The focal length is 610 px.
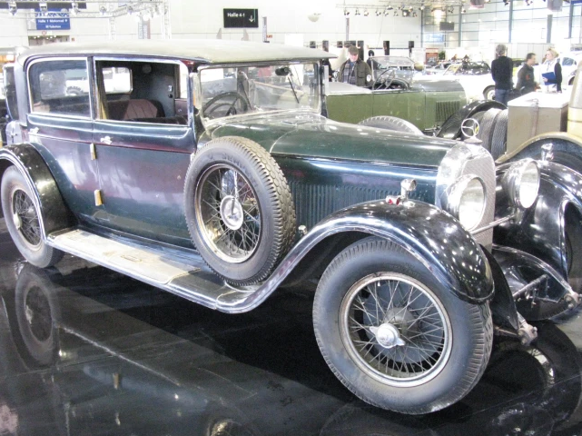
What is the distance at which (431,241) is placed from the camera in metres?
2.66

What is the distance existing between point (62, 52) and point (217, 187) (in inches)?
73.5

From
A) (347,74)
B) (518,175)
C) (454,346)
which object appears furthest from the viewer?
(347,74)

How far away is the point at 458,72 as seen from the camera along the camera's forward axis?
2132cm

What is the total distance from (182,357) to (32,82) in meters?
2.73

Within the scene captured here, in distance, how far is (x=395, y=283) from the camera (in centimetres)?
300

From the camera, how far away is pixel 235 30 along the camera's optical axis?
1216 inches

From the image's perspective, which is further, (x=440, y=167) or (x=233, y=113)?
(x=233, y=113)

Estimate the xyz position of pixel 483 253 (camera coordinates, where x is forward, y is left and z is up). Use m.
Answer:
(2.76, -0.87, -0.16)

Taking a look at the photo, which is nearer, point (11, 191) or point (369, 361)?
point (369, 361)

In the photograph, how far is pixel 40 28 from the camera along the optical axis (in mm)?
23802

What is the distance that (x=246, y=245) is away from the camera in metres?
3.76

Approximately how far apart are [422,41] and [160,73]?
36.5m

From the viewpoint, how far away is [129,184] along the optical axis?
14.1 feet

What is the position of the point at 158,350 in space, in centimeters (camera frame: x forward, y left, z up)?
(373, 81, -81)

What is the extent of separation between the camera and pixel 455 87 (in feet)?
36.3

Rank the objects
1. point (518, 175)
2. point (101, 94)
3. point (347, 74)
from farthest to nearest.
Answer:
point (347, 74), point (101, 94), point (518, 175)

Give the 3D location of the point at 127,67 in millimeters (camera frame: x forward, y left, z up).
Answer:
(4874, 1295, 1191)

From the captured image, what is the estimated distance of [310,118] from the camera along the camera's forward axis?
14.0 ft

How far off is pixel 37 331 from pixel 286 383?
183 centimetres

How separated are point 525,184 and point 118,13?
19.1 m

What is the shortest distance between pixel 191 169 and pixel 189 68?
0.65m
